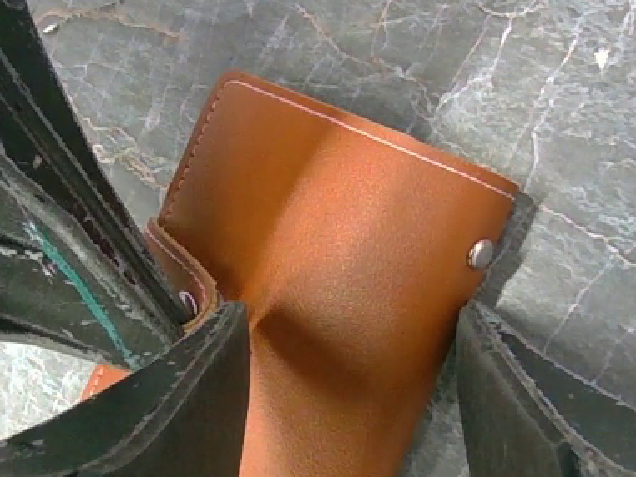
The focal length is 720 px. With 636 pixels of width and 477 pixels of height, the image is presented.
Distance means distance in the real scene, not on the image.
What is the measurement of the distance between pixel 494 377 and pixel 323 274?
55mm

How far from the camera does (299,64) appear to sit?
7.17 inches

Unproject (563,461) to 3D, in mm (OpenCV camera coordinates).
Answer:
(25, 22, 70)

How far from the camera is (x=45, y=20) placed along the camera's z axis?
0.232 metres

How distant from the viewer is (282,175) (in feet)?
0.527

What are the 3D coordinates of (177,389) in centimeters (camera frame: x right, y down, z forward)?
(-1.9, 2.0, 9.8)

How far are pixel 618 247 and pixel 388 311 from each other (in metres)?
0.047

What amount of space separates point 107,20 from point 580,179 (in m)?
0.147

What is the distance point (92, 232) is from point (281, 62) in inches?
2.87

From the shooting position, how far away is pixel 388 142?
0.150m

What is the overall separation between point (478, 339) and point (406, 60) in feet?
0.249

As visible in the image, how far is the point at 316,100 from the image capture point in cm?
16.1

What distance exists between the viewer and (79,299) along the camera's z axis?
144 mm

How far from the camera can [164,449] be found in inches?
3.30

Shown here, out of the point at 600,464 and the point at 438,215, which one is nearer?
the point at 600,464

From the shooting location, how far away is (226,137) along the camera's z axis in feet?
0.556

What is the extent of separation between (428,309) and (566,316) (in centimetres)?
2.8

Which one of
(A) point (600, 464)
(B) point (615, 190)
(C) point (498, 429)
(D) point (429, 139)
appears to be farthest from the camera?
(D) point (429, 139)

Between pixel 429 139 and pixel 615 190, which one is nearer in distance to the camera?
pixel 615 190

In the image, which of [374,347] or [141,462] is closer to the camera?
[141,462]

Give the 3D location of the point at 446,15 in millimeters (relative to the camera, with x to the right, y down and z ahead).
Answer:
(30, -51, 164)

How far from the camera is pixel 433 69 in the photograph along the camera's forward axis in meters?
0.164

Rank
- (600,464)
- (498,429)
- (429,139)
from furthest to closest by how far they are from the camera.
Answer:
(429,139), (498,429), (600,464)
